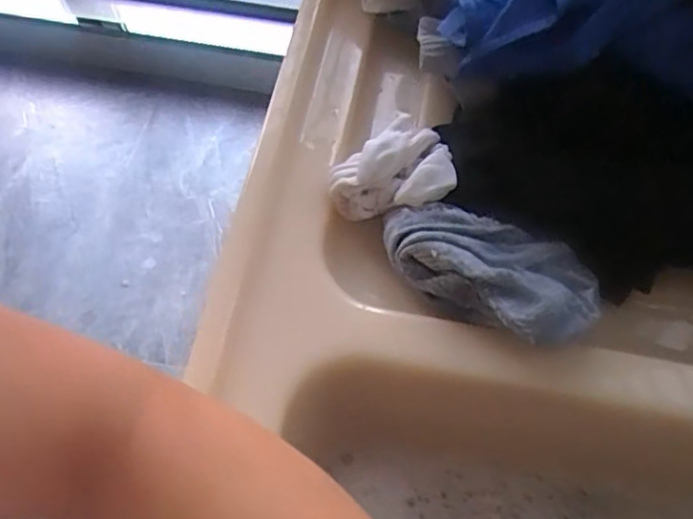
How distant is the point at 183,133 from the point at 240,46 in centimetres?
25.9

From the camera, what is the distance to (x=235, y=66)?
1555 mm

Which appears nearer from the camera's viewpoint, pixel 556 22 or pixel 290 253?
pixel 556 22

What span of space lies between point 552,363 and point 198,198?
121.9 cm

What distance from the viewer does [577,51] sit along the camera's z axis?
32.8 cm

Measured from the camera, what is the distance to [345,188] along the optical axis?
14.10 inches

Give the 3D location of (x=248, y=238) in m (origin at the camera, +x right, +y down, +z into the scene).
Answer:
(-0.062, -0.014, 0.386)

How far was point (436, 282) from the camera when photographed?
0.335m

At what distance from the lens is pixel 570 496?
0.409 meters

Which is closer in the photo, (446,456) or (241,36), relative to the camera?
(446,456)

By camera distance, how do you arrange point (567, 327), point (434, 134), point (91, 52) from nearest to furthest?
point (567, 327) → point (434, 134) → point (91, 52)

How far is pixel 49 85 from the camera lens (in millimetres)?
1569

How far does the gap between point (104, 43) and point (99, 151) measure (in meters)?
0.263

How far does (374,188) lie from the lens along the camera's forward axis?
35.6cm

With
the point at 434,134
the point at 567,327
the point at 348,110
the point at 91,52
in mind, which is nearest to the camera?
the point at 567,327

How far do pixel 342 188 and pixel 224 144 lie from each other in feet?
4.028

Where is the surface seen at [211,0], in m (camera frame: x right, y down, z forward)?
(-0.343, -0.658, 1.549)

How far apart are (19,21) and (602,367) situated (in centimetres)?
157.3

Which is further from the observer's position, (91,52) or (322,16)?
(91,52)

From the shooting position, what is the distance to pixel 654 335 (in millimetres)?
362

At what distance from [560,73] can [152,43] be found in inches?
54.20

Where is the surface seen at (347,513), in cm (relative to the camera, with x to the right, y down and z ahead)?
(0.1, 10.3, 24.6)

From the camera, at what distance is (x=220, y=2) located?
156.5cm
